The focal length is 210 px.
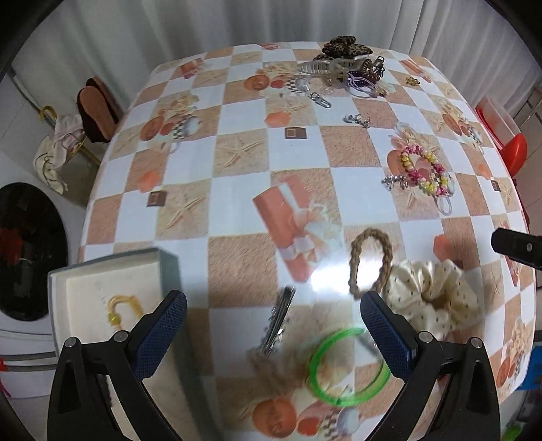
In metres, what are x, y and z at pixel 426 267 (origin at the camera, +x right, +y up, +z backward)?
(0.139, -0.032, -0.150)

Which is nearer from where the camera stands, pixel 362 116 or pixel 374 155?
pixel 374 155

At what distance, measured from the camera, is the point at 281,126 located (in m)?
0.24

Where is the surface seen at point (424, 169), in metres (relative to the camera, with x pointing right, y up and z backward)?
(0.193, 0.079, -0.208)

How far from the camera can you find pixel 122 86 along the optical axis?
45.7cm

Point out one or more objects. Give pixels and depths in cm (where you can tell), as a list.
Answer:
- braided brown hair tie (369,261)
- beaded bracelet (423,170)
- green bangle (349,366)
- washing machine (27,251)
- yellow hair tie (124,307)
- silver hair clip (278,322): 16.9 cm

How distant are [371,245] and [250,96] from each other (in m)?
0.26

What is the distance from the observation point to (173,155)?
0.23m

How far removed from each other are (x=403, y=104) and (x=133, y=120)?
461mm

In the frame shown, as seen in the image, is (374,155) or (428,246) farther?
(374,155)

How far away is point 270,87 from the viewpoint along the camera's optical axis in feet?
0.88

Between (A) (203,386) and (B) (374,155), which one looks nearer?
(A) (203,386)

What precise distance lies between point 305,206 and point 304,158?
0.06 metres

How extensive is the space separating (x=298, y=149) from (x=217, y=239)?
5.18 inches

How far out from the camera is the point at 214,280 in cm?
18.3

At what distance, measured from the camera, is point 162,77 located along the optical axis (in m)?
0.31

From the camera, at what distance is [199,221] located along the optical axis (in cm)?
20.2

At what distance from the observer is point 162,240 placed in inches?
7.77
